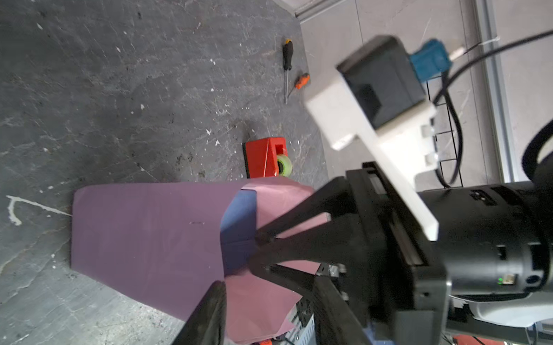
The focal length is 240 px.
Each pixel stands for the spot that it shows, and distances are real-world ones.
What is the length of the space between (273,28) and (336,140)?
632 mm

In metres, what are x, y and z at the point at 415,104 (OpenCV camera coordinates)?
(0.060, -0.028, 0.102)

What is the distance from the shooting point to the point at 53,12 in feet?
0.77

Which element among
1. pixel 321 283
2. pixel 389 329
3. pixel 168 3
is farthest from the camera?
pixel 168 3

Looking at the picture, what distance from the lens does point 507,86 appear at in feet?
2.00

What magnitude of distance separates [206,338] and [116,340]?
0.894 feet

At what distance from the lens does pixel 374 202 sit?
14.2 centimetres

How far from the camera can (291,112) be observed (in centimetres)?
66.4

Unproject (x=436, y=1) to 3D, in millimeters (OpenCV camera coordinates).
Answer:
(450, -450, 651)

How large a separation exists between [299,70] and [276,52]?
136 millimetres

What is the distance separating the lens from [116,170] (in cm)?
27.3

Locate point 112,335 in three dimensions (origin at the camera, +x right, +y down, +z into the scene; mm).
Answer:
(-175, 162, 256)

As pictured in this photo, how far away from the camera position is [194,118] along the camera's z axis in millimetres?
374

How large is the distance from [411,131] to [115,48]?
1.116ft

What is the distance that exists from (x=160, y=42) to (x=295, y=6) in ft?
2.00

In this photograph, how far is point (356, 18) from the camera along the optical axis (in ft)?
2.48

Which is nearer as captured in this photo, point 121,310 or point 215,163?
point 121,310

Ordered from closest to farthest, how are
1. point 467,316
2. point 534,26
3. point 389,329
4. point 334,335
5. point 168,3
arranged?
point 334,335 < point 389,329 < point 467,316 < point 168,3 < point 534,26

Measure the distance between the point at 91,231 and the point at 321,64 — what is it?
0.82 metres

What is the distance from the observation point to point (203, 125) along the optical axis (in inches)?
15.36

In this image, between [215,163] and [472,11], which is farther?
[472,11]

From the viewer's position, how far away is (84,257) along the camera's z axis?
0.21 metres

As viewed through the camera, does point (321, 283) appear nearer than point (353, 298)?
Yes
